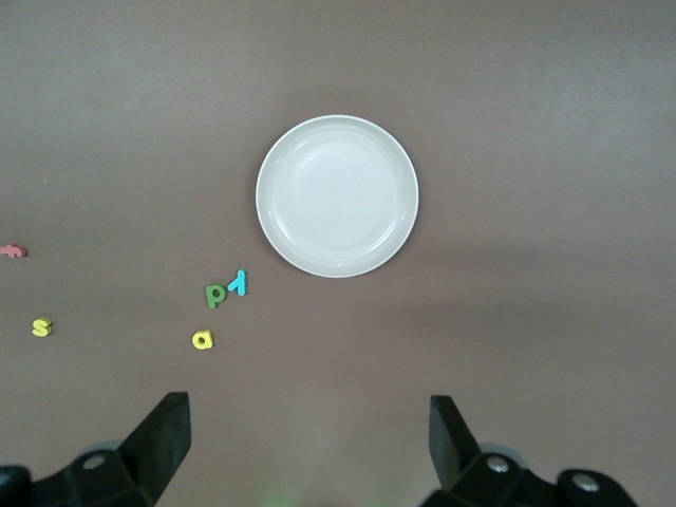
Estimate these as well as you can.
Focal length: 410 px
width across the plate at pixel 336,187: 20 cm.
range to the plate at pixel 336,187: 52 cm.
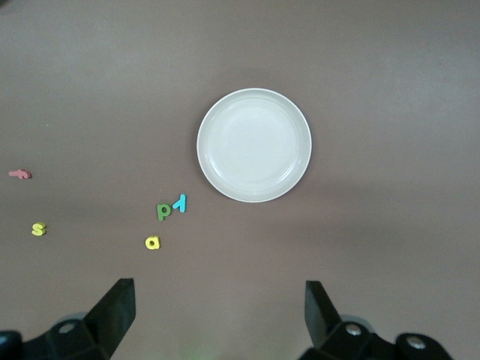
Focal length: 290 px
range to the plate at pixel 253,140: 52 cm.
